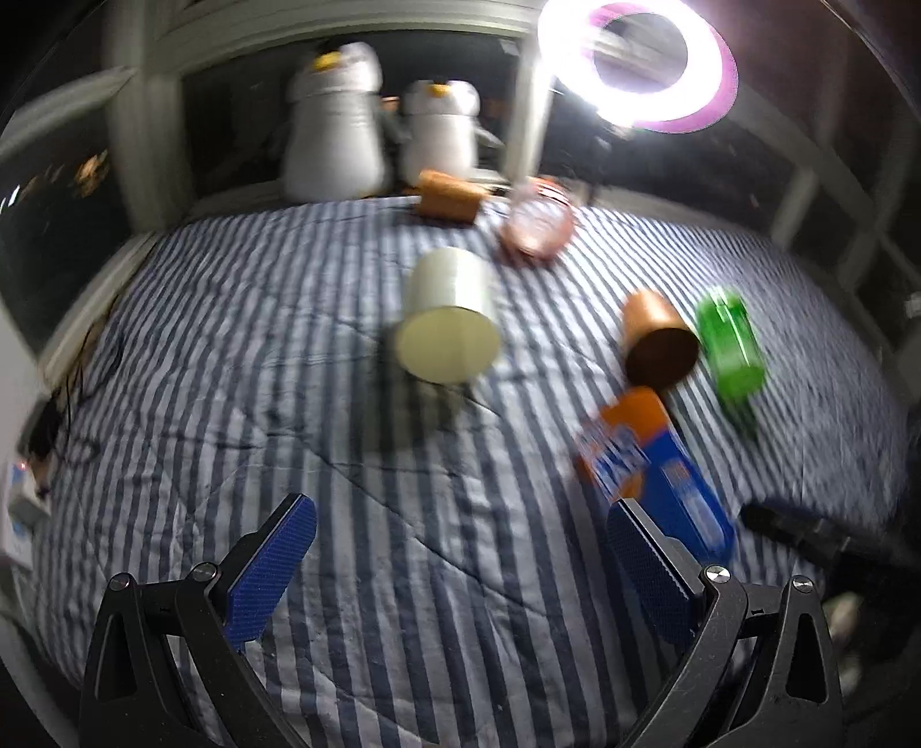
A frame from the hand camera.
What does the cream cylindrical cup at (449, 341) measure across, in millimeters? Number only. 66
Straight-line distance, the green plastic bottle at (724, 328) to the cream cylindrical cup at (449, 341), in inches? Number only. 11.3
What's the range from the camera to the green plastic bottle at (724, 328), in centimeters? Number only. 29.0
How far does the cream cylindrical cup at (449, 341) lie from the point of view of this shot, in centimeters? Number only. 24.0
